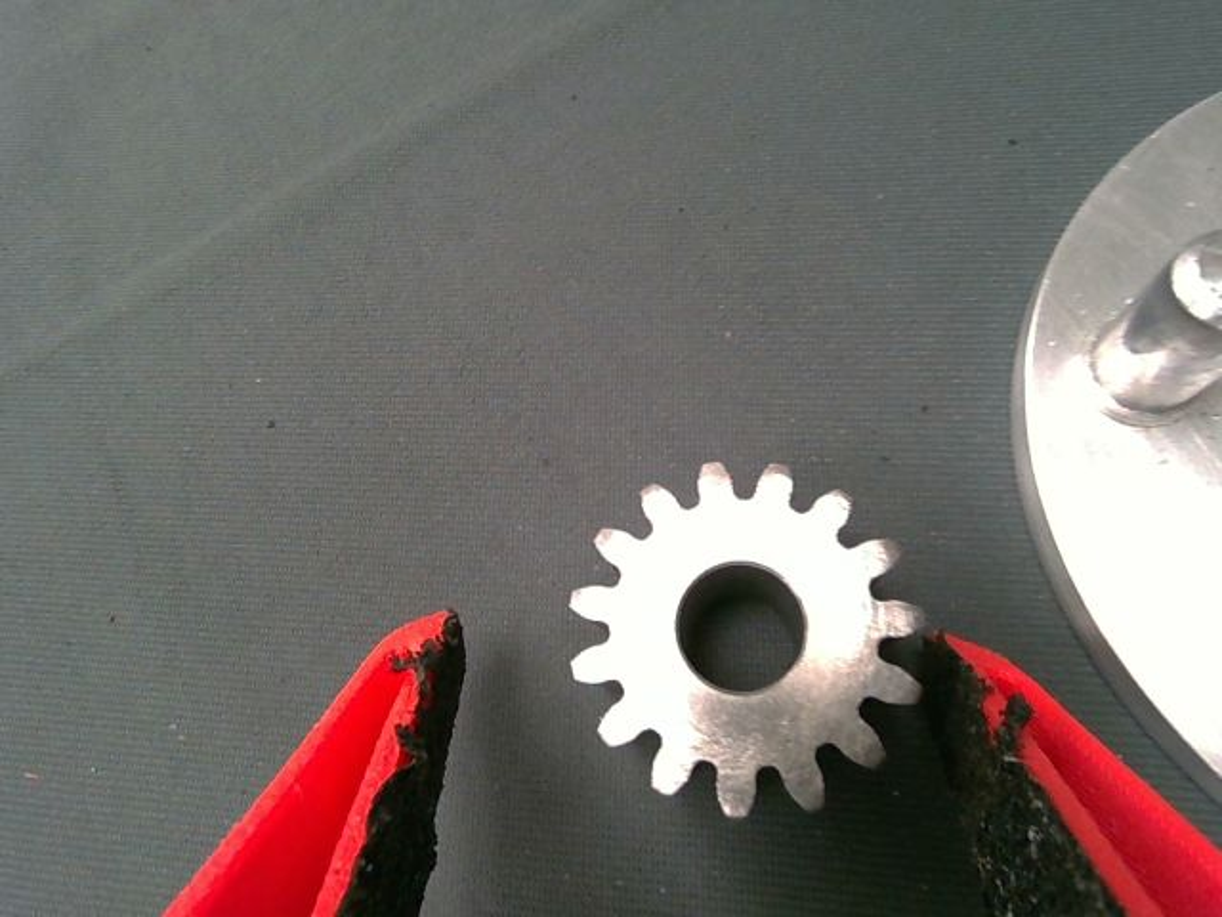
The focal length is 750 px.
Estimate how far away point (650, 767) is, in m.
0.107
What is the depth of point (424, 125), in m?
0.150
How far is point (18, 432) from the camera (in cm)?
14.2
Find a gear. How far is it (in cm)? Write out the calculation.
Position in the image: (770, 726)
Opposite edges: (745, 499), (745, 814)
Span in the image = 814 − 499 = 315 px
True span ≈ 3.6 cm
Distance = focal length × true span ÷ span in the image = 750 × 3.6 ÷ 315 = 8.6 cm
